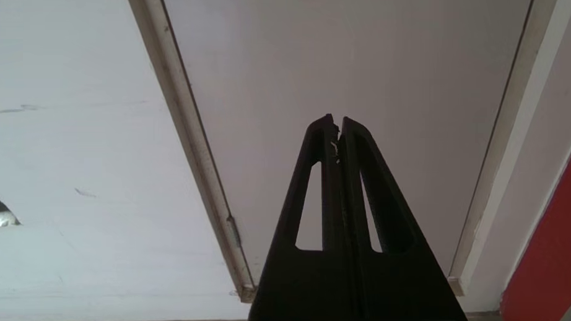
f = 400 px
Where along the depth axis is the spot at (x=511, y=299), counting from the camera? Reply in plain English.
It's 92.5 centimetres away.
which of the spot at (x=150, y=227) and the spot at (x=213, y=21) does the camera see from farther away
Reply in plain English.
The spot at (x=150, y=227), I'd say.
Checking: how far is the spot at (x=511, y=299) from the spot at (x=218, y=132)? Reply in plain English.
That's roughly 77.6 centimetres.
